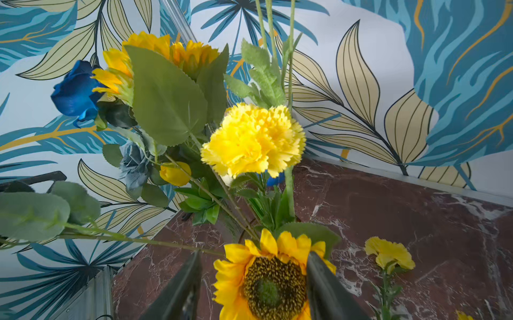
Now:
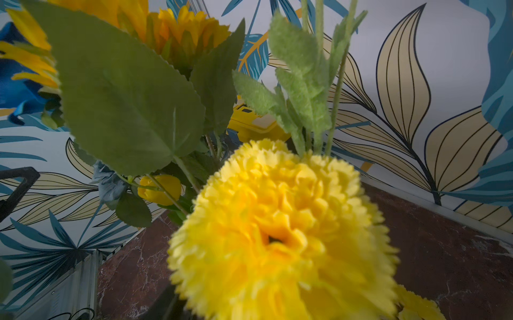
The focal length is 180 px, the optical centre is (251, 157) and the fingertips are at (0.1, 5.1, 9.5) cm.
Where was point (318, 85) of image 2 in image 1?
[273, 76]
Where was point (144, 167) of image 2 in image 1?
[171, 141]
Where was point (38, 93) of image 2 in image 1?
[97, 103]
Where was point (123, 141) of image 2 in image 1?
[161, 122]
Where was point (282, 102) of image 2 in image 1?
[256, 90]
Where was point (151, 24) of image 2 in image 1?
[172, 52]
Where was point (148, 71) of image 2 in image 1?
[174, 79]
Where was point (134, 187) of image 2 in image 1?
[157, 169]
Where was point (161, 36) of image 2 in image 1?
[175, 59]
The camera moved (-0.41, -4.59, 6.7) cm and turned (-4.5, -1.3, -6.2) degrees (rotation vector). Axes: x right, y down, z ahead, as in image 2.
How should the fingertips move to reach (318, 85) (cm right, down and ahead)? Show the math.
Match in image 1: (273, 76)
Lens distortion: small
With the camera's turn undone = (273, 76) rotated by (4.5, 1.3, 6.2) degrees = (288, 61)
Parallax in x = 288 − 318 = -30 px
Pixels from centre = 288 − 251 = 37 px
Depth = (focal length × move right − pixels from centre × move ahead) ÷ parallax = (180 × (-0.41) − 37 × 6.7) ÷ (-30) = (-73.8 − 247.9) ÷ (-30) = -321.7 ÷ (-30) = 10.7 cm
Right of the camera ≈ 3.9 cm
Down from the camera ≈ -4.0 cm
From the fingertips = (right, down, depth) − fingertips = (3.9, -4.0, 10.7) − (0.1, 5.1, 9.5) = (3.8, -9.1, 1.2) cm
Would the fingertips close on that exact spot? no
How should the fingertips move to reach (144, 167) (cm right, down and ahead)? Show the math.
Match in image 1: (171, 141)
Lens distortion: small
With the camera's turn undone = (171, 141) rotated by (4.5, 1.3, 6.2) degrees = (178, 118)
Parallax in y = 118 − 167 = -49 px
Pixels from centre = 118 − 157 = -39 px
Depth = (focal length × move down − pixels from centre × move ahead) ÷ parallax = (180 × (-4.59) − (-39) × 6.7) ÷ (-49) = (-826.2 − (-261.3)) ÷ (-49) = -564.9 ÷ (-49) = 11.5 cm
Right of the camera = (x − centre x) × depth ÷ focal length = (144 − 251) × 11.5 ÷ 180 = -6.8 cm
Down from the camera = (y − centre y) × depth ÷ focal length = (167 − 157) × 11.5 ÷ 180 = 0.6 cm
From the fingertips = (right, down, depth) − fingertips = (-6.8, 0.6, 11.5) − (0.1, 5.1, 9.5) = (-6.9, -4.5, 2.0) cm
Would the fingertips close on that exact spot? no
